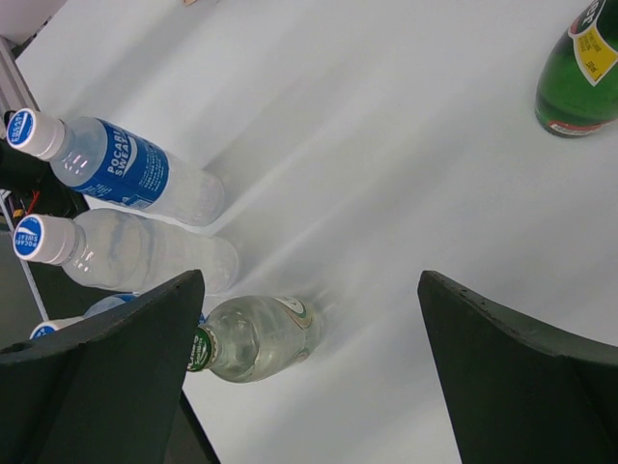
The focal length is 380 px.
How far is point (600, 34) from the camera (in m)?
0.222
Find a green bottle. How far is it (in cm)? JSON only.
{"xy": [577, 84], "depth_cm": 25.5}
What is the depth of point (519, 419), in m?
0.078
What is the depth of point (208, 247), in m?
0.373
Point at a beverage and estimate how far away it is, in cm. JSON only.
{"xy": [252, 337], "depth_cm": 25.5}
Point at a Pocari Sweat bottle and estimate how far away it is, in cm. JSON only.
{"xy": [110, 164], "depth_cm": 29.0}
